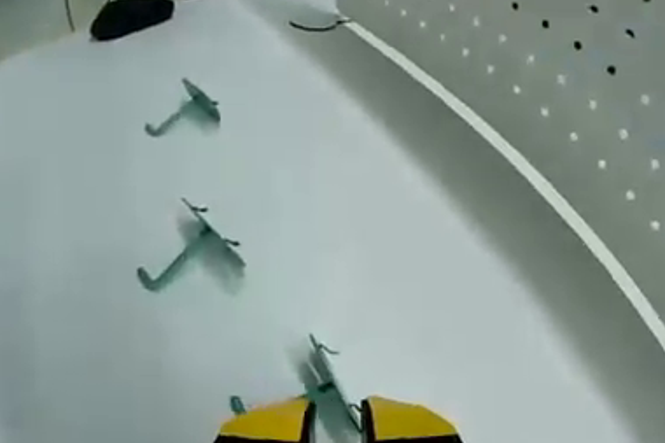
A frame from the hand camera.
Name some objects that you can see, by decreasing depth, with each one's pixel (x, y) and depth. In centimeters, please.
green metal hook: [198, 102]; 23.1 cm
green metal hook: [207, 237]; 17.1 cm

